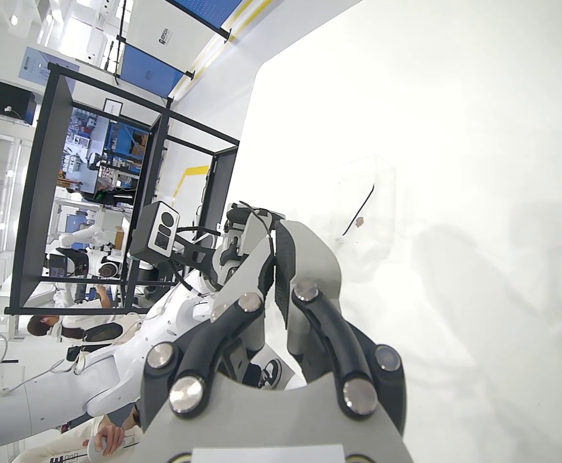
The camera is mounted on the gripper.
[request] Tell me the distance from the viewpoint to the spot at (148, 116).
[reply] roughly 381.1 cm
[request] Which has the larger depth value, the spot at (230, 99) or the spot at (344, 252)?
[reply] the spot at (230, 99)
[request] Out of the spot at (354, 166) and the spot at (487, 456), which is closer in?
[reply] the spot at (487, 456)
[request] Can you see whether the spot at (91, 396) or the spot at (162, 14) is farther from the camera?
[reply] the spot at (162, 14)
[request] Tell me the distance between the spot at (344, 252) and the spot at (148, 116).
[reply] roughly 463.9 cm
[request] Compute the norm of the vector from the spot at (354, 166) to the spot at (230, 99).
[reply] roughly 242.4 cm
